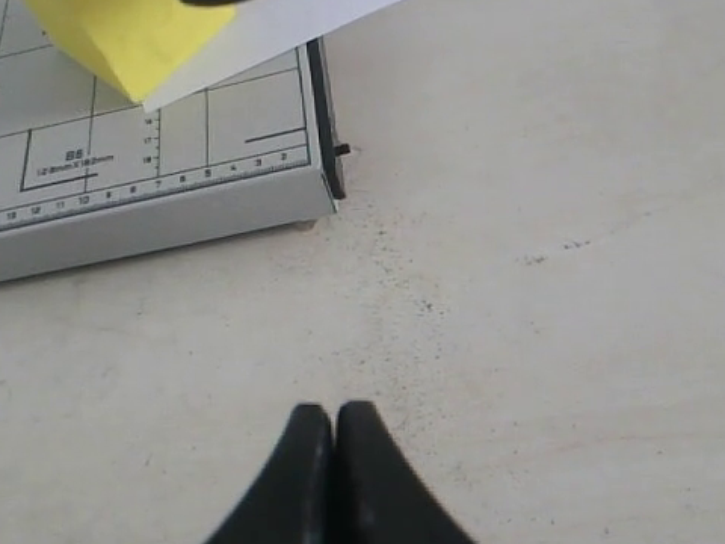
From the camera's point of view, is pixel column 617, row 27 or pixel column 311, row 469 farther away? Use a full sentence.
Out of pixel column 311, row 469 and pixel column 617, row 27, the one further from the camera is pixel column 617, row 27.

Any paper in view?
Yes

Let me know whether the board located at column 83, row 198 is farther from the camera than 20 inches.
No

